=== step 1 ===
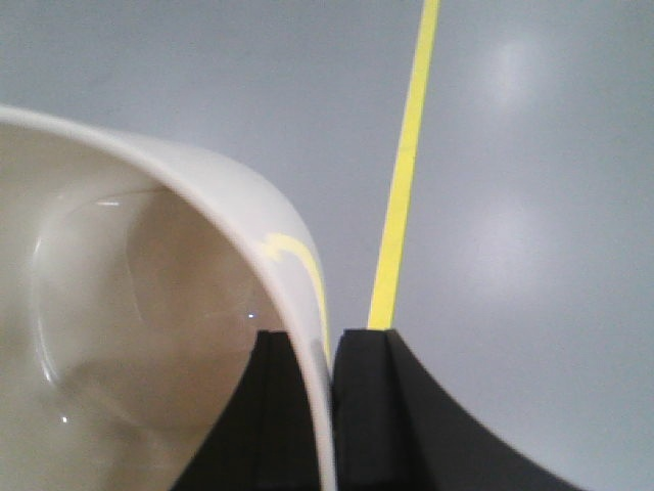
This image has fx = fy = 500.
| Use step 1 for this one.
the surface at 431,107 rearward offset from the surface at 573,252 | 0.37 m |
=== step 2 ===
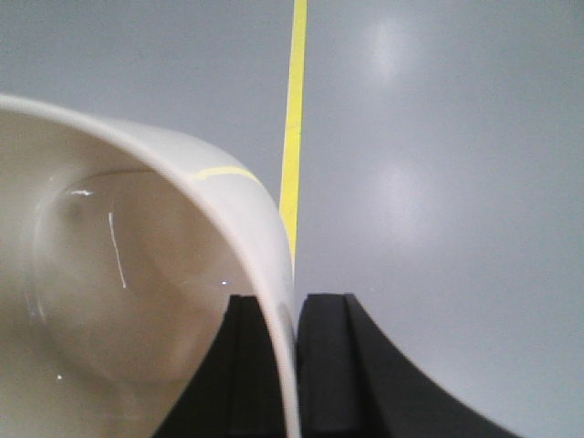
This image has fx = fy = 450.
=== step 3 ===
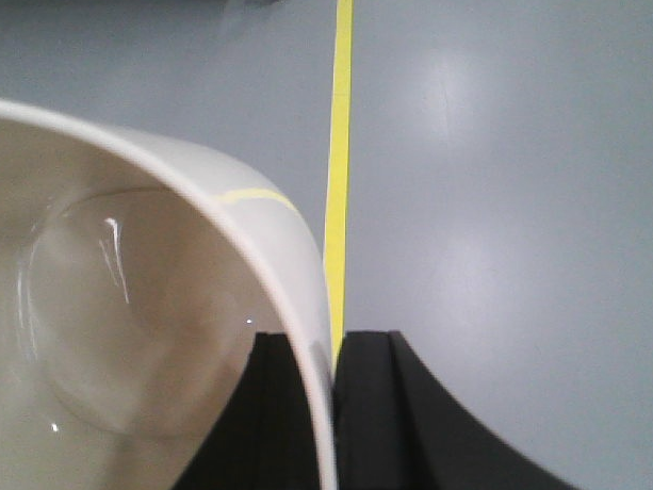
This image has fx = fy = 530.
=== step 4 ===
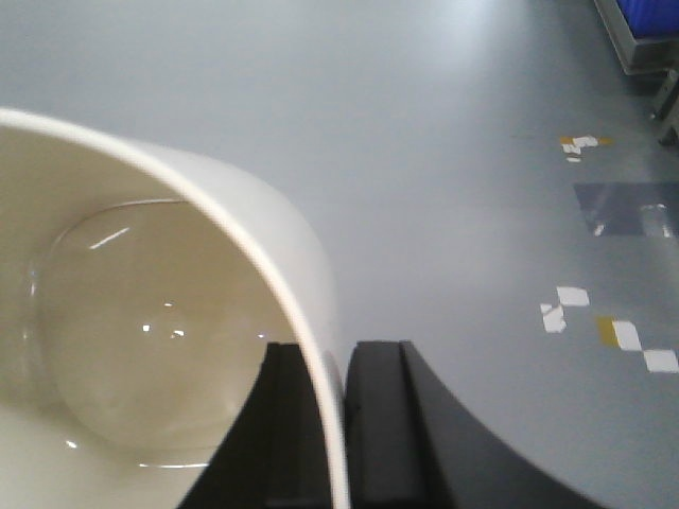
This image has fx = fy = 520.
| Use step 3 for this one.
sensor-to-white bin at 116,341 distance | 0.20 m |
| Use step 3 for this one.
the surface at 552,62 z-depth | 1.72 m |
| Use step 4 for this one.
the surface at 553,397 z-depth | 1.14 m |
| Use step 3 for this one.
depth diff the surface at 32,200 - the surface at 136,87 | -1.56 m |
